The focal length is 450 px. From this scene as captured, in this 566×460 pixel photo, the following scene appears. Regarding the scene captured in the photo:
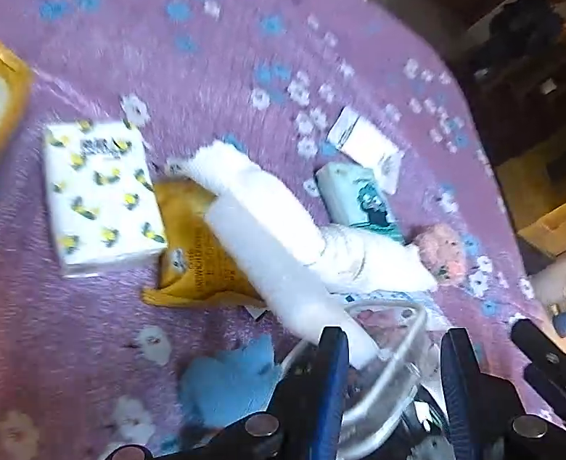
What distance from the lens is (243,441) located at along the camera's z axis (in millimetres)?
75

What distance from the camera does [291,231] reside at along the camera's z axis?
0.746 feet

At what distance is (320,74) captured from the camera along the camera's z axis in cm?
42.9

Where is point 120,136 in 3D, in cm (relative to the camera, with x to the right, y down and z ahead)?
(-8.6, -4.7, 21.9)

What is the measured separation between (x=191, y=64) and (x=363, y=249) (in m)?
0.19

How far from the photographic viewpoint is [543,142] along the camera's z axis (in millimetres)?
2030

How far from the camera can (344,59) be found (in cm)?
47.6

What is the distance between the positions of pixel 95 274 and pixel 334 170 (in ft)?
0.65

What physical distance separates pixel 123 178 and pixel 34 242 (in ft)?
0.18

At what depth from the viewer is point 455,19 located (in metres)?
4.02

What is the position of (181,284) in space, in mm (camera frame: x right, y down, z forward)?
(-49, 25, 207)

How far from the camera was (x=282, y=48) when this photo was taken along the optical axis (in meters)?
0.41

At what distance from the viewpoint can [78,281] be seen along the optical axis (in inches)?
7.79

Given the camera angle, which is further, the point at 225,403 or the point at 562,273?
the point at 562,273

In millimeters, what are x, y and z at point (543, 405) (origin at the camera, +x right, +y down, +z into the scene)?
(248, 179, 362)

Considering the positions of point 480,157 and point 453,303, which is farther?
point 480,157

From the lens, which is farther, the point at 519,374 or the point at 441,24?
the point at 441,24

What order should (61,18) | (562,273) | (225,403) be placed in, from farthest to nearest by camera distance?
(562,273), (61,18), (225,403)

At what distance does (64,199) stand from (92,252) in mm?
28

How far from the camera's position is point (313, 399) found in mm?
89

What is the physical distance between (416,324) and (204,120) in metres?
0.20

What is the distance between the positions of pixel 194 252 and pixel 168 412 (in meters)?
0.08

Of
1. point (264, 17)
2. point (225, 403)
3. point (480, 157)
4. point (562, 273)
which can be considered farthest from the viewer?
point (562, 273)
